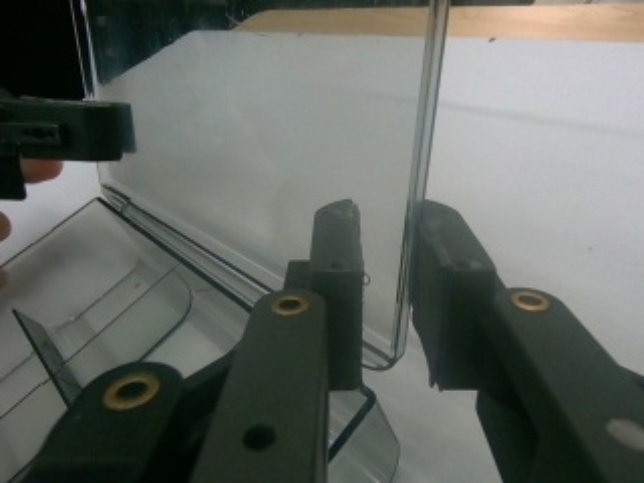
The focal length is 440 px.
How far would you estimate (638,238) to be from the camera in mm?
156

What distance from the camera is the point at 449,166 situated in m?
0.22

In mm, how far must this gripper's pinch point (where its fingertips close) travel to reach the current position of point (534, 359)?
56

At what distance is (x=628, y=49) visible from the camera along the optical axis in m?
0.24

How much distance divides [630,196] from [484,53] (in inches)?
6.41

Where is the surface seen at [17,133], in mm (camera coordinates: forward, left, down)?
(189, 126, -45)

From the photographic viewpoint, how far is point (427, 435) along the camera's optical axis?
5.30 inches

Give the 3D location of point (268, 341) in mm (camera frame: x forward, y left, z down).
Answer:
(64, 8, 14)

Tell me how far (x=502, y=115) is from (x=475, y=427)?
0.567ft

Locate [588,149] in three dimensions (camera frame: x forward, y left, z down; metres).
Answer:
(0.197, -0.126, -0.043)

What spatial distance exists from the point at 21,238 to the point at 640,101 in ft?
1.26

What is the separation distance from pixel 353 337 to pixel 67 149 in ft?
0.58

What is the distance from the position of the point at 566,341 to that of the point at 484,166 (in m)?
0.17

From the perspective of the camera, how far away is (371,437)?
0.323 ft

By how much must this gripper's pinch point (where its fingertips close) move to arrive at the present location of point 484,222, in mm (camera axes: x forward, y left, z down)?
(76, -55, -15)

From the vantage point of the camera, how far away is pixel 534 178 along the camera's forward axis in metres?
0.20

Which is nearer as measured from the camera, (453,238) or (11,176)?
(453,238)

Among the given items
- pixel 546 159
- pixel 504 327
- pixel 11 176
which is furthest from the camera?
pixel 11 176

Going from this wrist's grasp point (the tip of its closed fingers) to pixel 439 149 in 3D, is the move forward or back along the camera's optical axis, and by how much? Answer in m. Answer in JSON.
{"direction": "forward", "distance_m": 0.121}

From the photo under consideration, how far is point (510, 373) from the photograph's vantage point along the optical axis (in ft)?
0.20

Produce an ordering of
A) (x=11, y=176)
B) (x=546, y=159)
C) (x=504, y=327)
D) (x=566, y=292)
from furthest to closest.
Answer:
(x=11, y=176) > (x=546, y=159) > (x=566, y=292) > (x=504, y=327)

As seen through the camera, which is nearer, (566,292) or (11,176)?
(566,292)

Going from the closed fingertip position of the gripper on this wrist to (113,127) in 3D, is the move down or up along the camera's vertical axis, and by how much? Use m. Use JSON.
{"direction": "up", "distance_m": 0.056}

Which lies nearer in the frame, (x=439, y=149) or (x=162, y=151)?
(x=162, y=151)

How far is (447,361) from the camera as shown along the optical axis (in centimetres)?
7.8

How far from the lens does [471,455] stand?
0.13 m

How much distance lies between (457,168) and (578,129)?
6.2 cm
